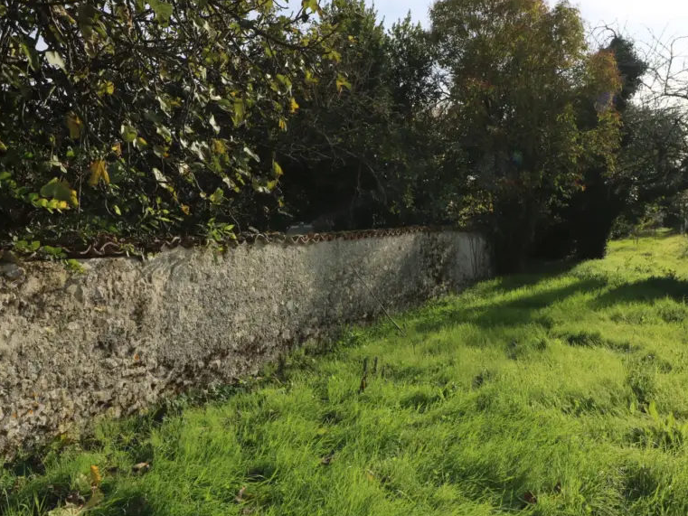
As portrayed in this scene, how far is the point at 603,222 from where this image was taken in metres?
16.3

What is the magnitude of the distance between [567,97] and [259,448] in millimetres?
12483

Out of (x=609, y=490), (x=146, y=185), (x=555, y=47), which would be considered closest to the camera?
(x=609, y=490)

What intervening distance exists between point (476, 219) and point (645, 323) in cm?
699

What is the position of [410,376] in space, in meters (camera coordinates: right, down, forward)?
(0.64, 1.14, 5.38)

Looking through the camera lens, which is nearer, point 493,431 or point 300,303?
point 493,431

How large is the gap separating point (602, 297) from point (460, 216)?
473 centimetres

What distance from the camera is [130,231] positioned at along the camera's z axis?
16.5 ft

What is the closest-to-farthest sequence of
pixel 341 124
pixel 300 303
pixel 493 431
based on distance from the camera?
pixel 493 431 < pixel 300 303 < pixel 341 124

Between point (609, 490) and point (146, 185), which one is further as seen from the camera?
point (146, 185)

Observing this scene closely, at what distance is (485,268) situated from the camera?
544 inches

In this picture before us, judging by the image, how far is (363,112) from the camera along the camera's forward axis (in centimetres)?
1020

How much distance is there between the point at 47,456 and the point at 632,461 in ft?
11.7

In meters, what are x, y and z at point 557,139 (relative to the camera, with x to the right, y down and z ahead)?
(5.03, -2.79, 13.18)

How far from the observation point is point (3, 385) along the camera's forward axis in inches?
129

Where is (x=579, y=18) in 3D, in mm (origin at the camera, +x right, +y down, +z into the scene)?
(5660, -5766, 13463)

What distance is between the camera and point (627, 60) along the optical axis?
18.1 m

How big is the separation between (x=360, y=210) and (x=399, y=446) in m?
9.53

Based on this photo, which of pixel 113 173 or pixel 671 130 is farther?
pixel 671 130

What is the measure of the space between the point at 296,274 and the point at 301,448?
9.88 feet

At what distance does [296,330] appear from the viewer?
6.43 meters

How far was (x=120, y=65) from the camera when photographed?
3734mm

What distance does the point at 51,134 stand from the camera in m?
3.78
